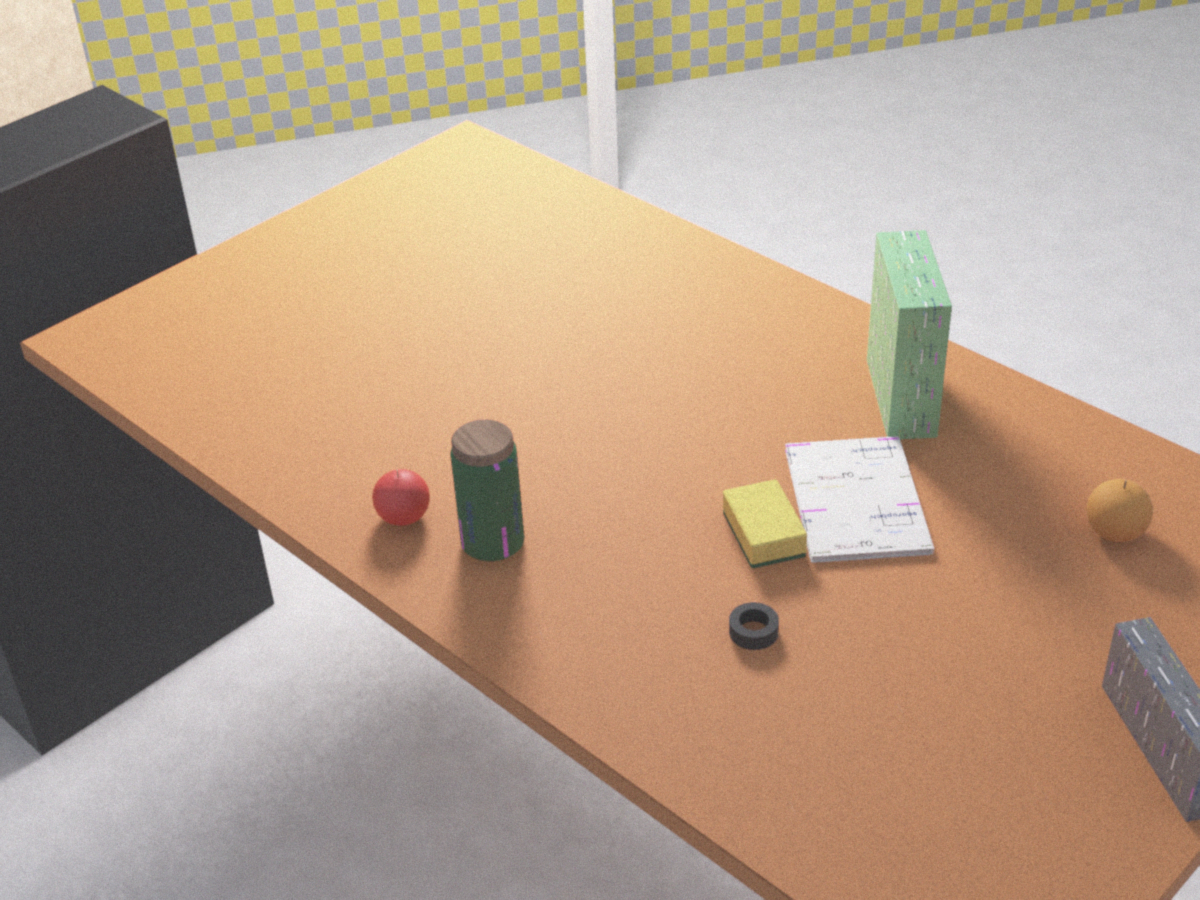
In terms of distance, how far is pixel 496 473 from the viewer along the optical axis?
180.5 centimetres

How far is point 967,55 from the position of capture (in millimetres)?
4708

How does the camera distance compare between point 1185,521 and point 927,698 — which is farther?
point 1185,521

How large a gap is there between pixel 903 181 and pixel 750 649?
264.2cm

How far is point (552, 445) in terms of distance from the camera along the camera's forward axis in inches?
80.55

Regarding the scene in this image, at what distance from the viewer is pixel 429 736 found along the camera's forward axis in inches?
111.47

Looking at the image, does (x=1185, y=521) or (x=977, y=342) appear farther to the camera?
(x=977, y=342)

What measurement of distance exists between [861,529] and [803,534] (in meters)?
0.081

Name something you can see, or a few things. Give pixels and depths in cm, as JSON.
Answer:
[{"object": "box", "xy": [908, 334], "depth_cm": 193.2}, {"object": "book", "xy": [857, 500], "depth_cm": 193.1}]

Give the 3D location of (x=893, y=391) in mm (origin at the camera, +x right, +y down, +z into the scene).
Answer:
(345, -69, 1983)

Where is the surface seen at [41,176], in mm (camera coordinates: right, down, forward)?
(-780, -382, 2355)

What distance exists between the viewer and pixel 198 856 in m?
2.655

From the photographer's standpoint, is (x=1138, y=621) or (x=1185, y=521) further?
(x=1185, y=521)

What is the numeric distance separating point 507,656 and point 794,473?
0.426m

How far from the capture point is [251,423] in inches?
82.78

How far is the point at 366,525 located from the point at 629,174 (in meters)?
2.474

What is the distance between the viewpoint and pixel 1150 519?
1.846 m

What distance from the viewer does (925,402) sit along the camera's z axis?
199.5 centimetres
